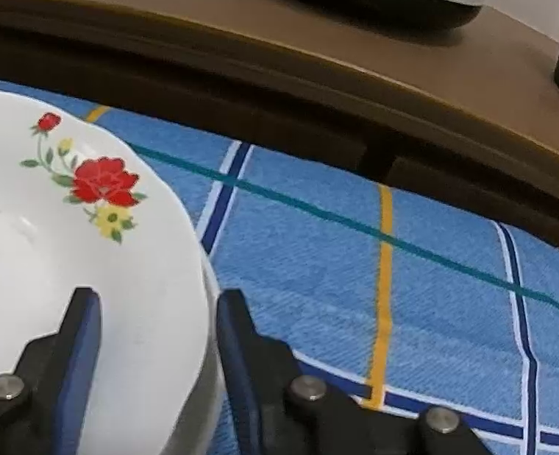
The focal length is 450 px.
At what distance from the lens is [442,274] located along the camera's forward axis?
20.4cm

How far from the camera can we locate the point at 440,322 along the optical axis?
0.605 feet

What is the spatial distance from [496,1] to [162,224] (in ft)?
2.010

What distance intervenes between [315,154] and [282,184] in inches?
2.59

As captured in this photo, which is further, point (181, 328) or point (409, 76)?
point (409, 76)

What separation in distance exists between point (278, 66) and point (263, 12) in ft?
0.179

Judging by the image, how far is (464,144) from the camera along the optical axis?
0.248 metres

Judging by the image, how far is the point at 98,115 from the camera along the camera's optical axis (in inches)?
8.65

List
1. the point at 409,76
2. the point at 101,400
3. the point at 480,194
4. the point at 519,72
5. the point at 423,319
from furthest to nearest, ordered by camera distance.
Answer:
the point at 519,72 → the point at 480,194 → the point at 409,76 → the point at 423,319 → the point at 101,400

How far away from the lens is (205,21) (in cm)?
23.2

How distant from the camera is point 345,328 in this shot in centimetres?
17.0

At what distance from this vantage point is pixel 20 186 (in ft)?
0.474

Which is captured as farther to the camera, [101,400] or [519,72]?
[519,72]

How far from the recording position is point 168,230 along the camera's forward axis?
0.450 feet

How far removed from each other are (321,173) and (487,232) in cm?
10.2

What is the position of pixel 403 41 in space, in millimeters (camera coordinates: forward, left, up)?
(290, -93, 125)

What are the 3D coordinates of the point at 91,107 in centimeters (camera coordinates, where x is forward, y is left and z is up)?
(22.6, 10.2, 6.6)

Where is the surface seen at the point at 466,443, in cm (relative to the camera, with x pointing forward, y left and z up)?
(7.3, -3.8, -4.0)

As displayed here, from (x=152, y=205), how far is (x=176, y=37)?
0.451 ft

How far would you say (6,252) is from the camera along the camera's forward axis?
0.436ft

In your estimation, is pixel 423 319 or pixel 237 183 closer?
pixel 423 319

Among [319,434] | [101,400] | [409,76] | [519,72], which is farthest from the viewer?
[519,72]

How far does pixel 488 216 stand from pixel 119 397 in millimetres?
252
